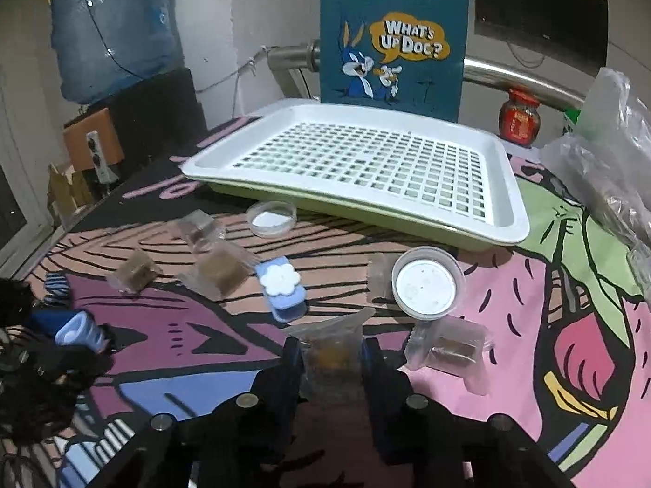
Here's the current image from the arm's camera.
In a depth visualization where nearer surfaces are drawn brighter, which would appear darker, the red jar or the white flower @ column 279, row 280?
The red jar.
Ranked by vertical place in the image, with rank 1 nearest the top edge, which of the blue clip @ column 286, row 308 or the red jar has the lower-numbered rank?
The red jar.
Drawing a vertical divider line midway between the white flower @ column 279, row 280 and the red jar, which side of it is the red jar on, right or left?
Right.
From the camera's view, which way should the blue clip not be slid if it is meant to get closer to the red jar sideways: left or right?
Left.
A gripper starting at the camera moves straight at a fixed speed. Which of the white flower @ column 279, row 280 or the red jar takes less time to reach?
The white flower.
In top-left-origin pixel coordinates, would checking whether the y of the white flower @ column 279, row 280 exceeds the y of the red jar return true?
Yes.
